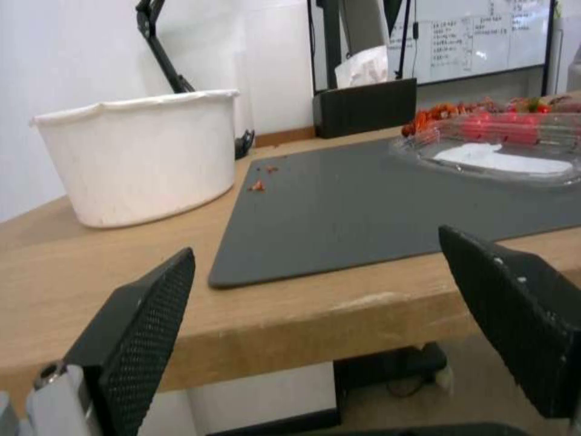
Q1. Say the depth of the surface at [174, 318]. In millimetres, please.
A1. It's 102 mm away.

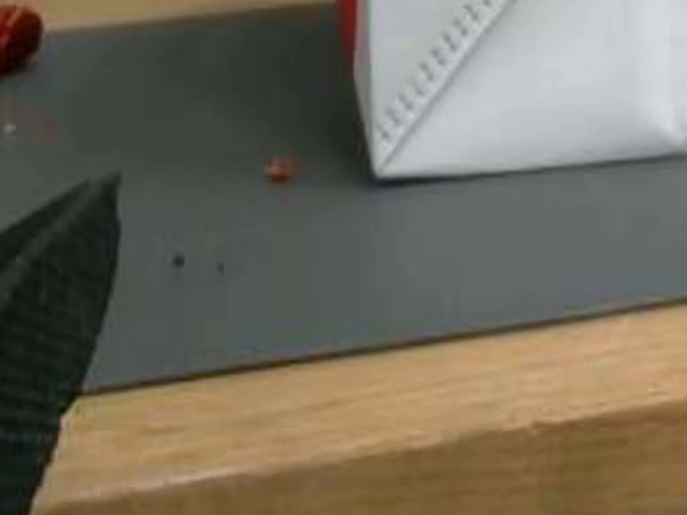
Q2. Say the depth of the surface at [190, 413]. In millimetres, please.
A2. It's 186 mm away.

